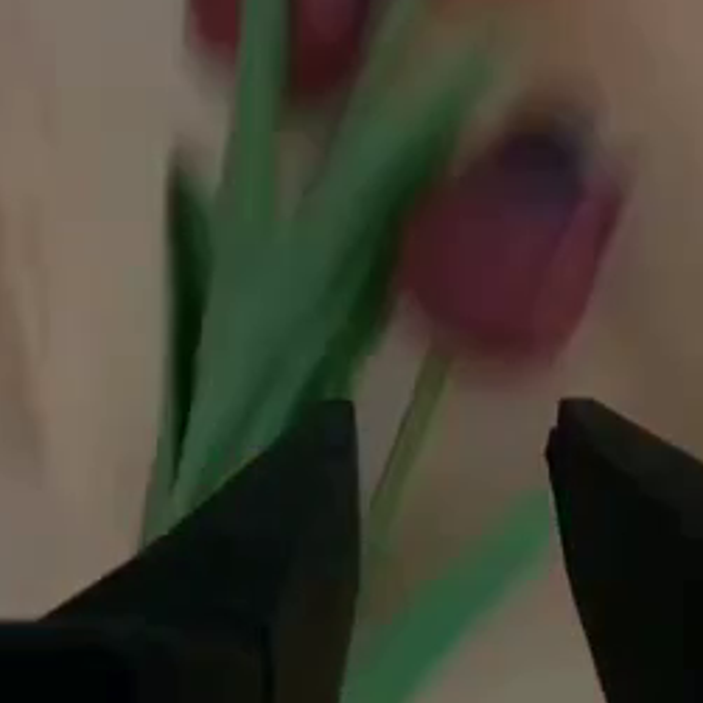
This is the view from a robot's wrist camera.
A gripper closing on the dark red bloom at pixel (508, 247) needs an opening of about 4 centimeters.
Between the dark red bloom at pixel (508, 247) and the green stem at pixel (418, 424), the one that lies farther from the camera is the green stem.
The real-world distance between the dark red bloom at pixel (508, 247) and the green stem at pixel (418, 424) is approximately 4 centimeters.
